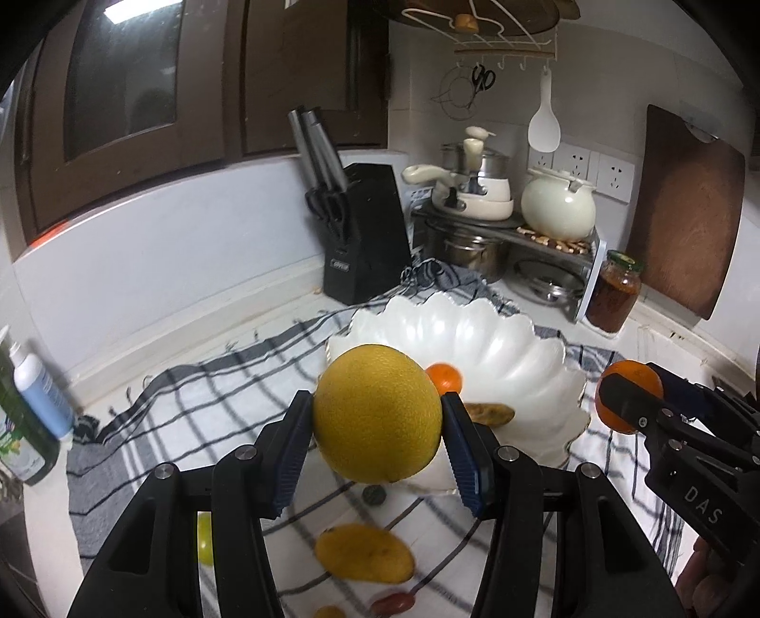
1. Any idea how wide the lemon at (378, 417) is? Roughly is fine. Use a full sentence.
The width across the lemon at (378, 417) works out to 2 inches.
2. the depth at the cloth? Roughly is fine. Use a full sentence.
Seen from the camera, the cloth lies at a depth of 12 inches.
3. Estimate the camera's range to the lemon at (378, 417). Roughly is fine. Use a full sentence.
The lemon at (378, 417) appears at a camera distance of 4 inches.
